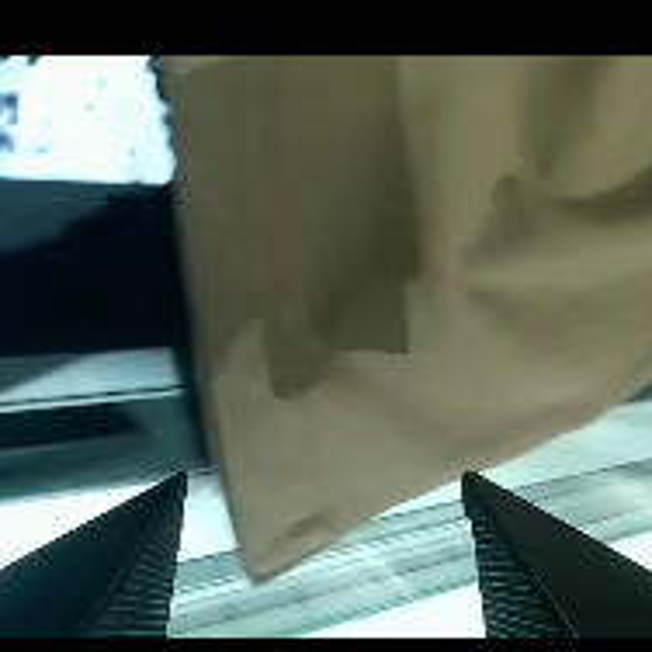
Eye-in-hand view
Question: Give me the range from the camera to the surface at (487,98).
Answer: 18.6 cm.

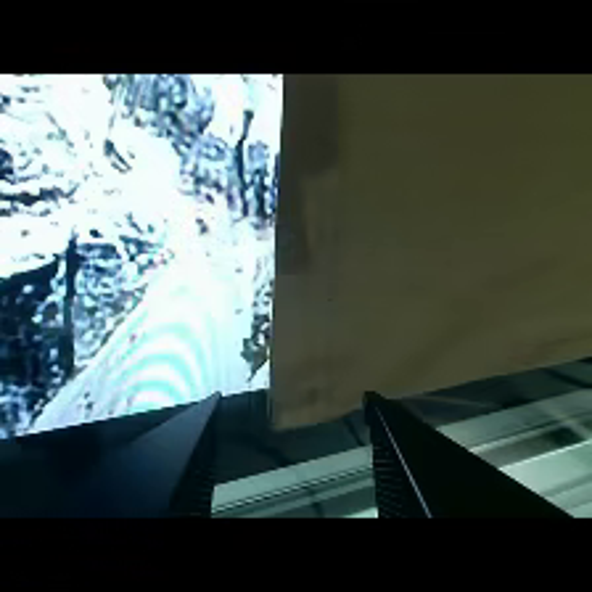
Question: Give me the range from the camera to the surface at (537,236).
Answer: 23.6 cm.

